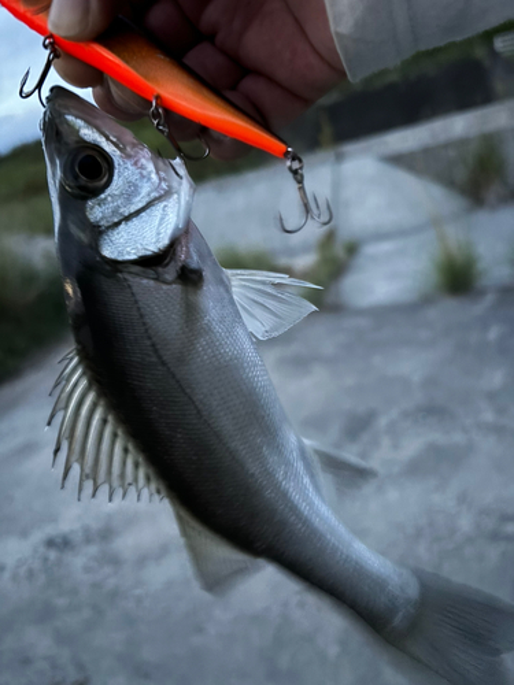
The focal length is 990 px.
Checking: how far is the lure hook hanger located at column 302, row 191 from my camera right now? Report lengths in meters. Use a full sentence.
The lure hook hanger located at column 302, row 191 lies at roughly 0.333 m from the camera.
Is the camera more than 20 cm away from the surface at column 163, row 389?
Yep
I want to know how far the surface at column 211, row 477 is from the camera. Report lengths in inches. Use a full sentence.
The surface at column 211, row 477 has a depth from the camera of 13.5 in.
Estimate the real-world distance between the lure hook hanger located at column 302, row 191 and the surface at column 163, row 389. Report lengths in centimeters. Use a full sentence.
Measured in 3D, the distance from the lure hook hanger located at column 302, row 191 to the surface at column 163, row 389 is 8.2 cm.
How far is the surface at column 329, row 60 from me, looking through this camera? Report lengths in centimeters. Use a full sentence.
The distance between the lens and the surface at column 329, row 60 is 45.9 cm.
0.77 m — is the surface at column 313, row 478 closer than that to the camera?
Yep
